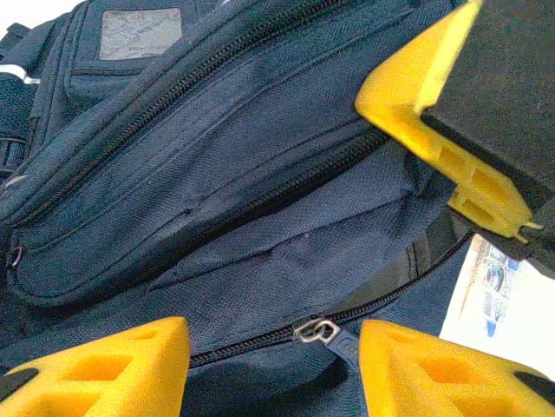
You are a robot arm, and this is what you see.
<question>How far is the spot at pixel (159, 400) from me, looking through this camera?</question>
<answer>Roughly 7.2 cm from the viewpoint.</answer>
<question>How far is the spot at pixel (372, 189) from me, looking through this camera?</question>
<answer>Roughly 11.4 cm from the viewpoint.</answer>
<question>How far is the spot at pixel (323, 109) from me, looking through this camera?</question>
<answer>Roughly 11.9 cm from the viewpoint.</answer>
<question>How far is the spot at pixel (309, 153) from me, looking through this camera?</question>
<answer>Roughly 12.0 cm from the viewpoint.</answer>
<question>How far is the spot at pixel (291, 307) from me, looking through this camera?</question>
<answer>Roughly 12.2 cm from the viewpoint.</answer>
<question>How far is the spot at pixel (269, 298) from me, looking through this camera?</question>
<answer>Roughly 12.3 cm from the viewpoint.</answer>
